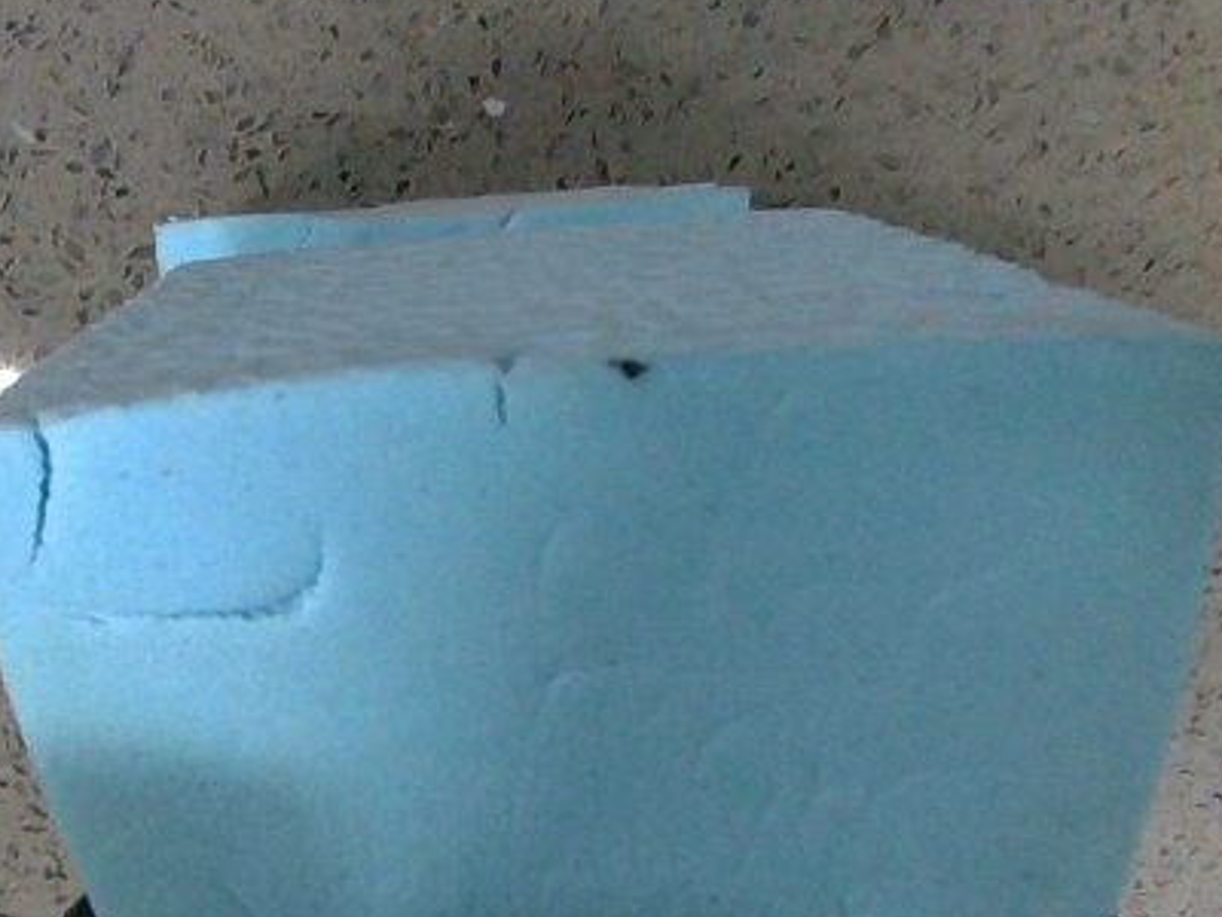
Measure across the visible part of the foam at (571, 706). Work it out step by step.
Actual span ≈ 5.8 cm
Edge pixels: (16, 706), (1177, 706)
Span in pixels = 1177 - 16 = 1161 px
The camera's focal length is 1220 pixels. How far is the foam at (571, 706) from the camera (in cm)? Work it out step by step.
Distance = focal length × actual span / span in pixels = 1220 × 5.8 / 1161 = 6.1 cm
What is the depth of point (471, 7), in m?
0.173
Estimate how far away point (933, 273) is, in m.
0.074
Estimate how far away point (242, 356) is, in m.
0.064
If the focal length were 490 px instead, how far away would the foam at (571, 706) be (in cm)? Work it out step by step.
Distance = focal length × actual span / span in pixels = 490 × 5.8 / 1161 = 2.4 cm
